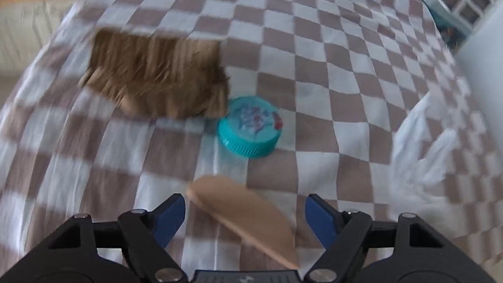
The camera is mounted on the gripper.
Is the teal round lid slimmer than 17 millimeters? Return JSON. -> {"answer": false}
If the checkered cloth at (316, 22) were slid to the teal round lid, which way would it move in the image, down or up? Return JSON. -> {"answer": "down"}
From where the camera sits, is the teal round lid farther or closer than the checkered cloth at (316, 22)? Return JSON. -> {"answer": "closer"}
